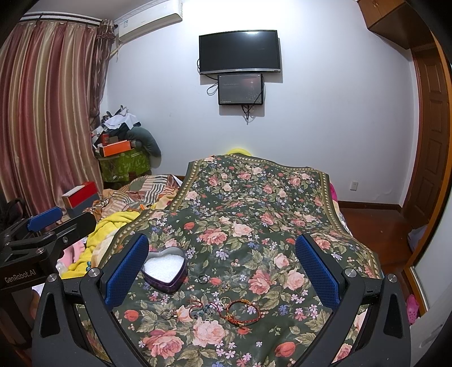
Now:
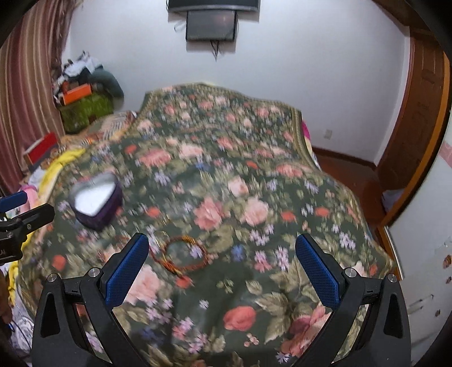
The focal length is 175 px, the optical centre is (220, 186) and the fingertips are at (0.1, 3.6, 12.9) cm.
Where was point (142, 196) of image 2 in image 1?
[205, 268]
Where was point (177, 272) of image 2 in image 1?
[239, 324]
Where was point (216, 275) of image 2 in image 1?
[268, 325]
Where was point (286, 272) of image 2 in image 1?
[315, 319]
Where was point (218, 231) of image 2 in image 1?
[268, 295]
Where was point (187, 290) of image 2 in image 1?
[246, 335]
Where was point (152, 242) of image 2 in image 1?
[217, 304]
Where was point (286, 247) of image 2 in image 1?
[316, 304]
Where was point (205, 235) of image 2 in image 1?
[257, 298]
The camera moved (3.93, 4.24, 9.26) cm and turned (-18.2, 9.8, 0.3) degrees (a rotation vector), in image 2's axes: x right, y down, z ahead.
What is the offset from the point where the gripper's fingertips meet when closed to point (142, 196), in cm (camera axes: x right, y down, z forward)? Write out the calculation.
Same point in image 1: (205, 268)
Lens distortion: too large to triangulate
Estimated depth: about 27.2 cm
Right of the camera: about -12.9 cm
Down from the camera: about 1.7 cm
Offset = (right, down, depth) - fingertips = (-12.9, 1.7, 27.2) - (0.1, 3.6, 12.9) = (-13.0, -1.9, 14.3) cm
Between the fingers? no
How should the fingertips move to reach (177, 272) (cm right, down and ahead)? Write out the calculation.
Same point in image 1: (239, 324)
Lens distortion: too large to triangulate
Estimated depth: about 18.8 cm
Right of the camera: about -5.1 cm
Down from the camera: about 10.4 cm
Offset = (right, down, depth) - fingertips = (-5.1, 10.4, 18.8) - (0.1, 3.6, 12.9) = (-5.2, 6.8, 5.9) cm
Between the fingers? no
